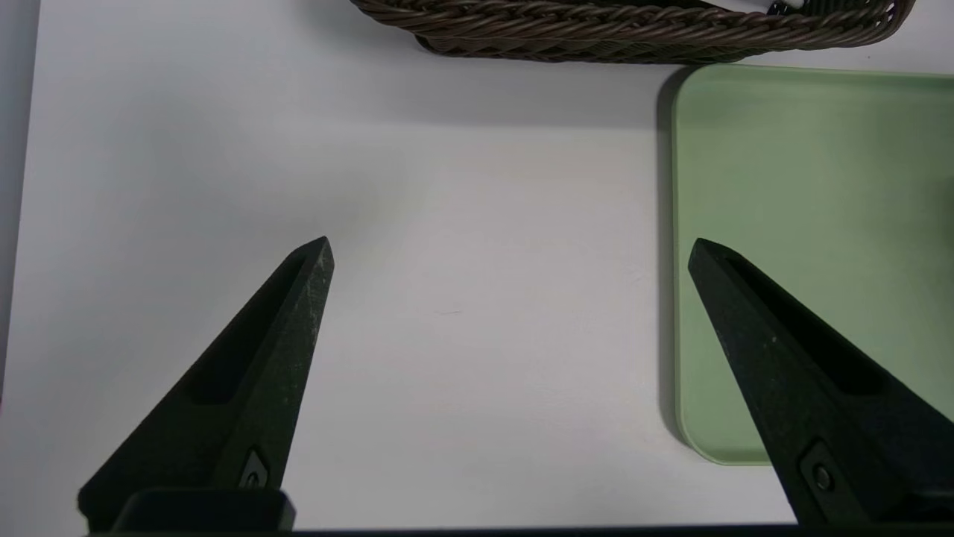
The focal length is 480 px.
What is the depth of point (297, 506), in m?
0.298
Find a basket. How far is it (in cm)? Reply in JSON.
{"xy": [561, 30], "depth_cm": 23.3}
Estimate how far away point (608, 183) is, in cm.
33.0
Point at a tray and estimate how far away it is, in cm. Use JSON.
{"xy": [813, 166], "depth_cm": 33.6}
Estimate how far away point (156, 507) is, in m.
0.056
